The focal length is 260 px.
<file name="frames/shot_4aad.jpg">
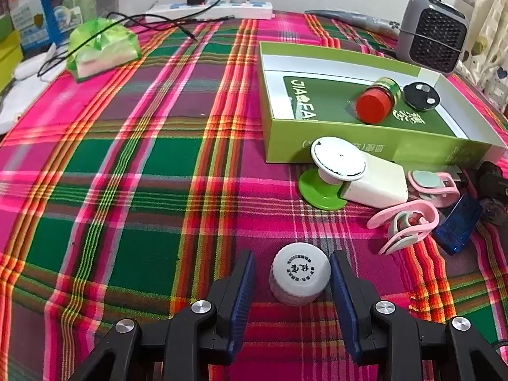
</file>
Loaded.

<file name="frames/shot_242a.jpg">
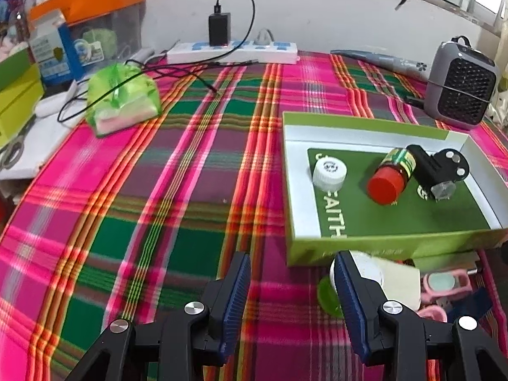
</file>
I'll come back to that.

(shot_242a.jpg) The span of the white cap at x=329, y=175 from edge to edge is 2.7 centimeters.
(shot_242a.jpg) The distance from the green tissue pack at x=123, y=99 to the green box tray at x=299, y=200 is 23.5 centimeters.
